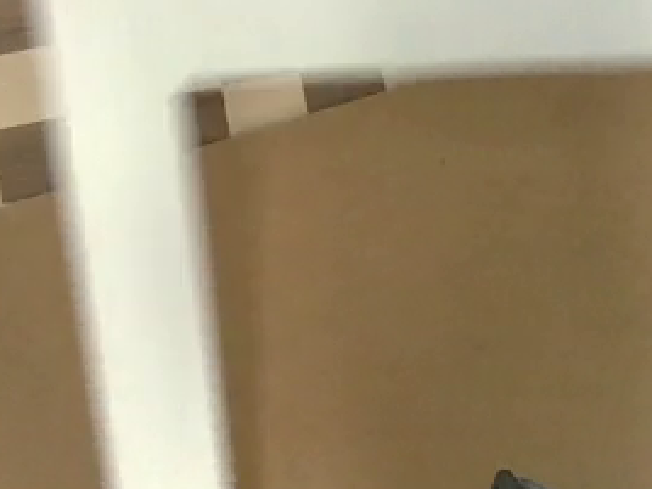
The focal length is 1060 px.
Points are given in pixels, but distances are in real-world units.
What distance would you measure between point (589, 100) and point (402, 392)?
128 mm

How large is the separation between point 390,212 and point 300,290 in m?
0.045

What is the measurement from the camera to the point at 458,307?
15.67 inches

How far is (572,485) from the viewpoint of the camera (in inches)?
15.32

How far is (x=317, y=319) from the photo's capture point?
1.307ft

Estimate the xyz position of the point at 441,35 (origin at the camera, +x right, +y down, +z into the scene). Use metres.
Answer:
(0.025, -0.047, 0.250)

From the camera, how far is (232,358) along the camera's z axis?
0.396m

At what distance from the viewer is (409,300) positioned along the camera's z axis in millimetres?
399

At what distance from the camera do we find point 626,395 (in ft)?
1.291

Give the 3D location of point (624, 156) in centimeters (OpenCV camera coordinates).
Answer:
(10.8, -3.1, 40.5)

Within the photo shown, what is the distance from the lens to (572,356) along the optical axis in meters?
0.395

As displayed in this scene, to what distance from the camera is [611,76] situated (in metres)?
0.409

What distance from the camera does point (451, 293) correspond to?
15.71 inches

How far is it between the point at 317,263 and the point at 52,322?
104mm

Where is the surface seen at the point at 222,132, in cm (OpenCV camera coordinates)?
(-4.1, -4.2, 41.3)
